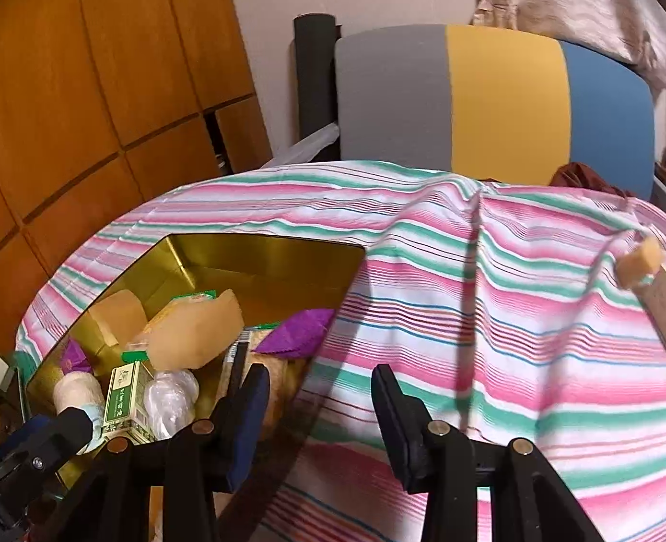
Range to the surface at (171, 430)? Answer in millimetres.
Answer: 149
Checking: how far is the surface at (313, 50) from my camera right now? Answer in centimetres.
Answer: 86.0
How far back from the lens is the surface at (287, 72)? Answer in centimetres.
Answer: 109.2
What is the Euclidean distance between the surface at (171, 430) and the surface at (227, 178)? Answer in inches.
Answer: 20.1
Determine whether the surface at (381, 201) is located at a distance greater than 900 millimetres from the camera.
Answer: No.
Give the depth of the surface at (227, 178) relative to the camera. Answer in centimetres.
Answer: 55.2
